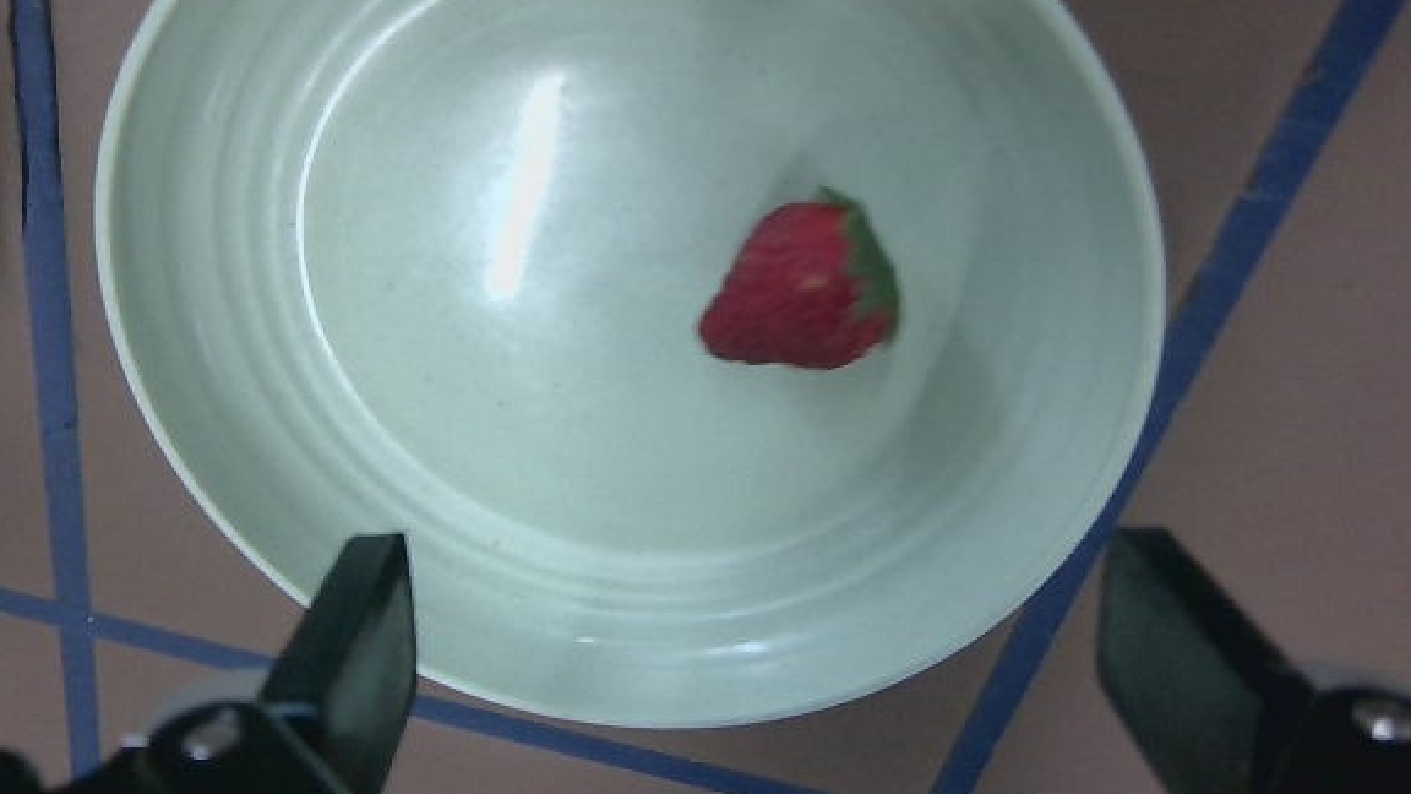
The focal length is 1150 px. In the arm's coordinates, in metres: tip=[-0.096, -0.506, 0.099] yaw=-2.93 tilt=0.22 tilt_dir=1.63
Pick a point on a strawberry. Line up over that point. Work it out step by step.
Strawberry: pixel (807, 300)
Going straight down, the gripper lands at: (748, 316)
Gap right in the image ≈ 0.011 m
Gap up in the image ≈ 0.005 m
Image right, in the arm's axes = (cos(yaw), sin(yaw)) = (cos(-2.93), sin(-2.93)) = (-0.978, -0.210)
Image up, in the arm's axes = (-sin(yaw), cos(yaw)) = (0.210, -0.978)
Move = gap right × image right + gap up × image up = 0.011 × (-0.978, -0.210) + 0.005 × (0.210, -0.978) = (-0.010, -0.007) m
New position = tip + move = (-0.096, -0.506) + (-0.010, -0.007) = (-0.106, -0.513) m
Distance to move = √((-0.010)² + (-0.007)²) = 0.012 m
Lined up before moving (within 0.02 m)? 0.012 < 0.02, so yes
